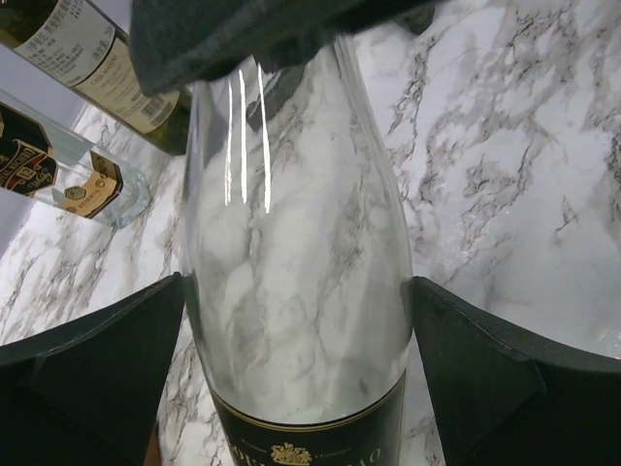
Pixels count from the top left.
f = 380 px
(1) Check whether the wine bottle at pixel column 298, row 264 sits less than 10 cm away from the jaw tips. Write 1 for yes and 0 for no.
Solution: 1
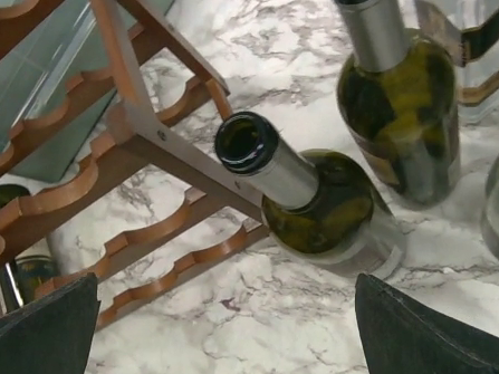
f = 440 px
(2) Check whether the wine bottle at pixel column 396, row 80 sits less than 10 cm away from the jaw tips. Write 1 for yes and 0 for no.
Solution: 0
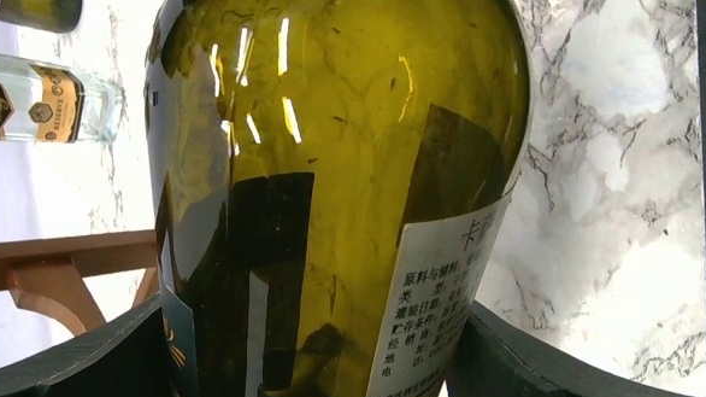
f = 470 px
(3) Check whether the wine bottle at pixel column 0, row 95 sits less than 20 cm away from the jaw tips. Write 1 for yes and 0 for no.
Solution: 0
